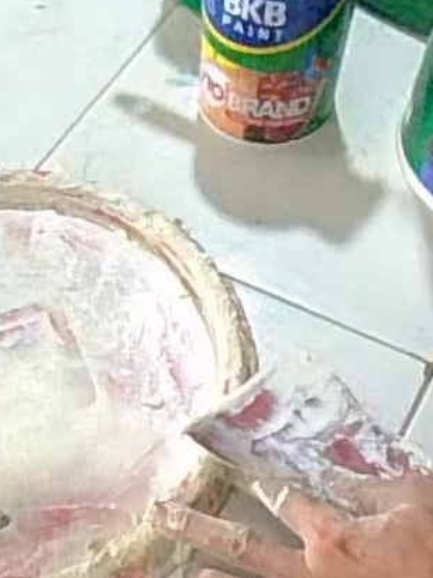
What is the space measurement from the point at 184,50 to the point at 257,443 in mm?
367

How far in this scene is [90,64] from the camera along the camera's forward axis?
652 millimetres

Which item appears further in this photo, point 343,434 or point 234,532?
point 343,434

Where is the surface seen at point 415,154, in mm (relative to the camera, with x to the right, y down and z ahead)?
(133, -87, 575)

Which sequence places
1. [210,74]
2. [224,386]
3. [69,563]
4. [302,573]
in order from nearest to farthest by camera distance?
[302,573], [69,563], [224,386], [210,74]

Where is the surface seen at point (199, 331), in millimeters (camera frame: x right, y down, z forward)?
(-11, 27, 493)

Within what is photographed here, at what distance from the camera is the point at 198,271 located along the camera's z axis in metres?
0.51

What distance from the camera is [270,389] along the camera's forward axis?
447 millimetres

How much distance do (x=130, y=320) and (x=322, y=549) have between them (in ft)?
0.67

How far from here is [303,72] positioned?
1.801ft

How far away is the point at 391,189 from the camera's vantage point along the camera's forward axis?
58.4 cm

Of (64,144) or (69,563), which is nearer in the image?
(69,563)

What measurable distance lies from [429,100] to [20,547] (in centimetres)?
37.6

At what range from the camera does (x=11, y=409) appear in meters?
0.46

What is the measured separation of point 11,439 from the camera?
1.473 feet

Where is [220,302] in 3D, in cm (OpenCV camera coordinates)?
(0.2, 0.9, 49.0)

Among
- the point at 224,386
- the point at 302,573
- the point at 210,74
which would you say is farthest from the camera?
the point at 210,74

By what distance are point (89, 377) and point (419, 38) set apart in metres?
0.39

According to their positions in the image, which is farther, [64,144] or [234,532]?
[64,144]

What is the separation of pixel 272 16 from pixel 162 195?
5.11 inches

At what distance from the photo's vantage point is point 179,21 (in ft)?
2.20

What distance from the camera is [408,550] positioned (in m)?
0.33

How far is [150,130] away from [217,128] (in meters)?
0.05
